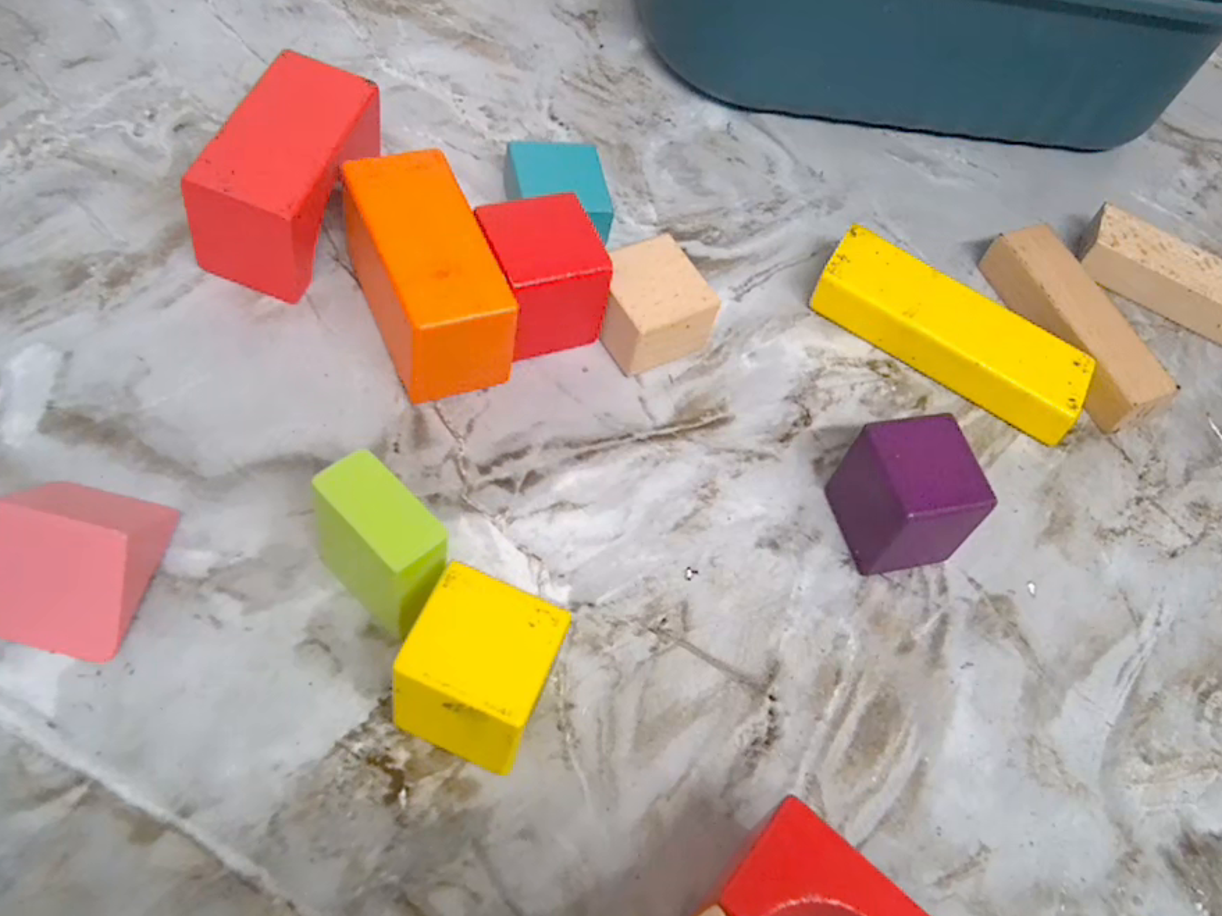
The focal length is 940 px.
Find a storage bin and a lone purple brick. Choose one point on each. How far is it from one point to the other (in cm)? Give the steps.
Storage bin: pixel (902, 52), depth ≈ 33.1 cm
Lone purple brick: pixel (909, 492), depth ≈ 23.9 cm
Gap across the image ≈ 15.5 cm
Depth gap = 33.1 - 23.9 = 9.2 cm
Total distance = sqrt(gap across the image^2 + depth gap^2) = sqrt(15.5^2 + 9.2^2) = 18.0 cm
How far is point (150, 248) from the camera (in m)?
0.262
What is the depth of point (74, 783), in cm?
19.3
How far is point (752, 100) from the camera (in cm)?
34.6
